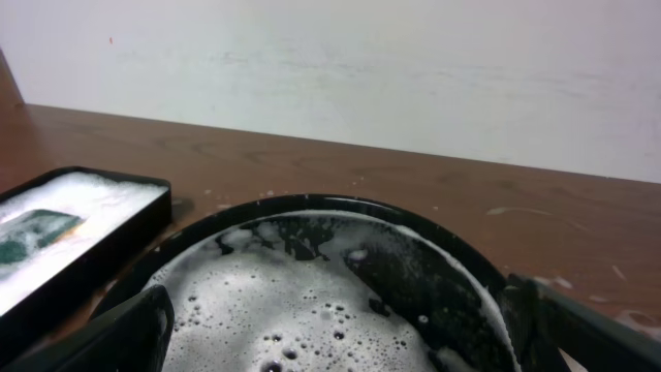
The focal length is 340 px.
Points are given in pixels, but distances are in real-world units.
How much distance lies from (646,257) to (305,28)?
1.824 ft

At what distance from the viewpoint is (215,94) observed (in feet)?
2.21

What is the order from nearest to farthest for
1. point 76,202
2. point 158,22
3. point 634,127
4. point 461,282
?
point 461,282
point 76,202
point 634,127
point 158,22

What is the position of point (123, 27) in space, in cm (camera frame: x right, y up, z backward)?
(-40.9, 31.5, -66.6)

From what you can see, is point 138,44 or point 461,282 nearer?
point 461,282

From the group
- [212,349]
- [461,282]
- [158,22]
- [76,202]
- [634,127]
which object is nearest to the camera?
[212,349]

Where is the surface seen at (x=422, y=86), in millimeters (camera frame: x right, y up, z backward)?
(157, 161, -549)

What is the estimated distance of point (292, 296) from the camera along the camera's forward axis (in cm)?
31.3

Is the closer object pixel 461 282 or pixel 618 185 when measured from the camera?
pixel 461 282

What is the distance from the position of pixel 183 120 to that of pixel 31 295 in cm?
52.2

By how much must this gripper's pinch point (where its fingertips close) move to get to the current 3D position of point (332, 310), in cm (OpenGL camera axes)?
(0.4, -7.7, -20.3)

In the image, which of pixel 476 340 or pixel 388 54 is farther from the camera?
pixel 388 54

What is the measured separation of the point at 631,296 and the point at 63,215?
0.60 meters

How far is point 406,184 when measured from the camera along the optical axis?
50.6 cm

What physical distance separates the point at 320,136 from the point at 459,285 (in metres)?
0.40

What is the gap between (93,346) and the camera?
66mm

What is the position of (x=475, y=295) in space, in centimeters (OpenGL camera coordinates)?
(13.7, -10.2, -30.9)

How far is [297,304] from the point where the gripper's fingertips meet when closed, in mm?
224

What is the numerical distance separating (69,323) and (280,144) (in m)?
0.42

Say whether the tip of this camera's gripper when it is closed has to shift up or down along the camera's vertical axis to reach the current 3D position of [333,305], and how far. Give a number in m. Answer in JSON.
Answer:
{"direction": "down", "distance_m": 0.074}

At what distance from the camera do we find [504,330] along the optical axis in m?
0.28

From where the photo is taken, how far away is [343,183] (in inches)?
19.96

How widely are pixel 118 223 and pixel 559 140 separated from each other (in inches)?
24.57

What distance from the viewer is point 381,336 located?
27.7 cm

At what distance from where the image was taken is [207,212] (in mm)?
435

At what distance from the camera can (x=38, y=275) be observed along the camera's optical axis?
11.49 inches

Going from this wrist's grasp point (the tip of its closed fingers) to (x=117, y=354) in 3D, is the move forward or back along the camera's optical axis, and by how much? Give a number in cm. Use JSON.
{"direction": "back", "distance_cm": 2.2}
